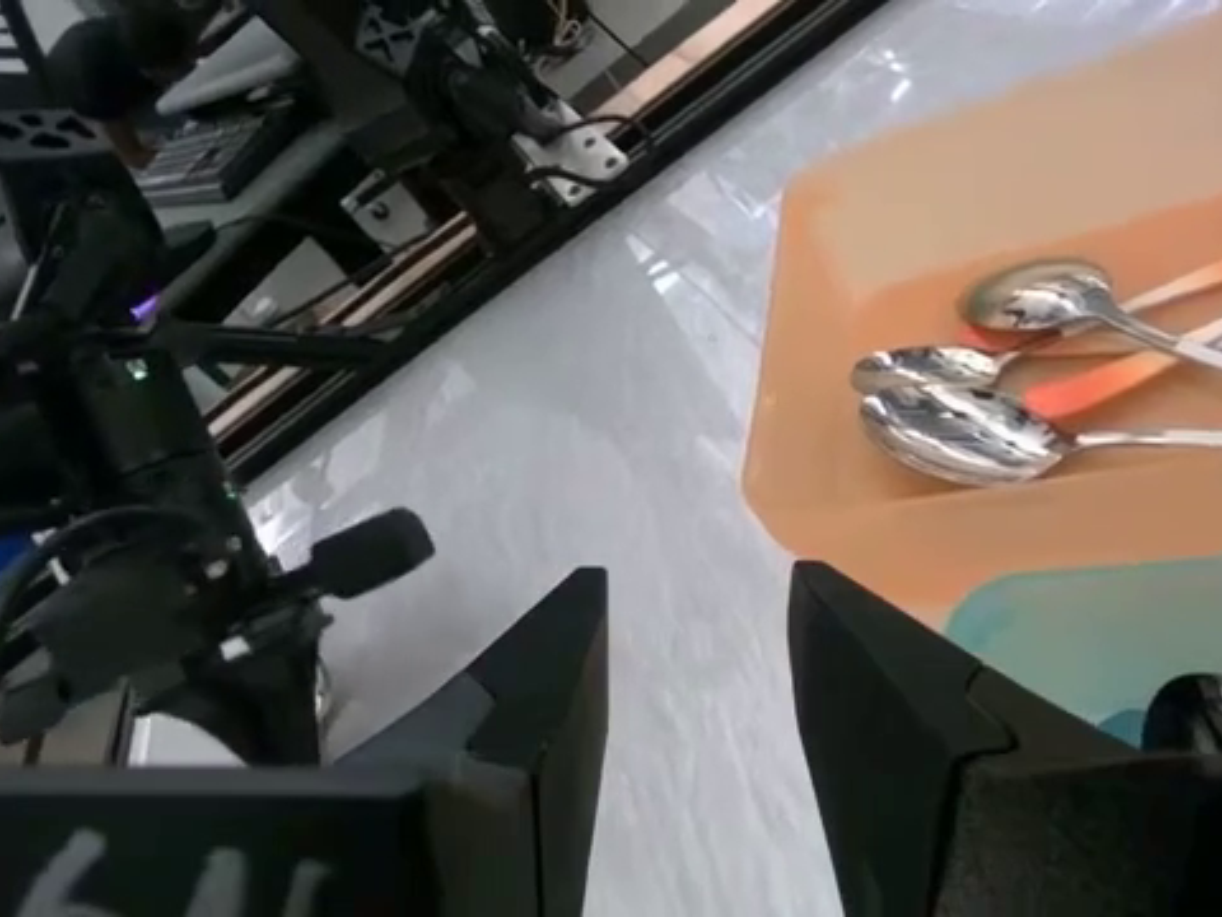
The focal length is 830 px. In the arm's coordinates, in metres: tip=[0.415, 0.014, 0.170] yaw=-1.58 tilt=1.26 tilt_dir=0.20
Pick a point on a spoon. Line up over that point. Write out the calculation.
Spoon: at (963, 434)
Spot straight below the gripper: below the image
Error right in the image ≈ 0.041 m
Error up in the image ≈ 0.150 m
Image right, in the arm's axes = (cos(yaw), sin(yaw)) = (cos(-1.58), sin(-1.58)) = (-0.009, -1.000)
Image up, in the arm's axes = (-sin(yaw), cos(yaw)) = (1.000, -0.009)
Move = error right · image right + error up · image up = 0.041 · (-0.009, -1.000) + 0.150 · (1.000, -0.009) = (0.150, -0.042) m
Target = tip + move = (0.415, 0.014) + (0.150, -0.042) = (0.565, -0.028) m
Length of the move = √(0.150² + (-0.042)²) = 0.156 m
Lined up before moving (within 0.02 m)? 0.156 ≥ 0.02, so no
